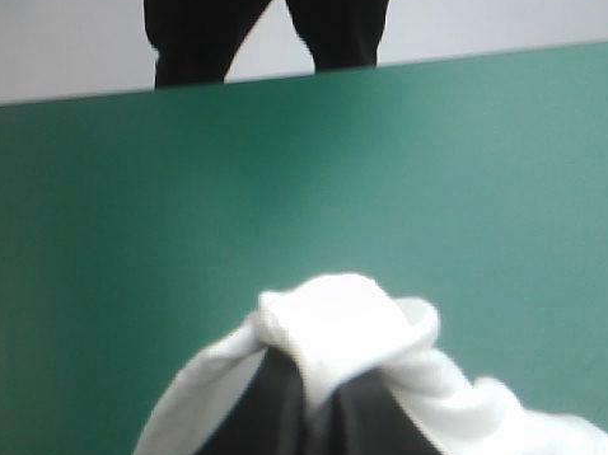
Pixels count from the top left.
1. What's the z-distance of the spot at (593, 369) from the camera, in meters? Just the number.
0.520
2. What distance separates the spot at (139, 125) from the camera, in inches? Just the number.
26.6
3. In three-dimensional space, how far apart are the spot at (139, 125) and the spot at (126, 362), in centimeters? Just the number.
27.6
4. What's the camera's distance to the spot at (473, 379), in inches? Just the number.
20.1
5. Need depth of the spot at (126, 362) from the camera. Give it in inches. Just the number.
20.0
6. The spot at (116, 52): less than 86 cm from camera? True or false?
False
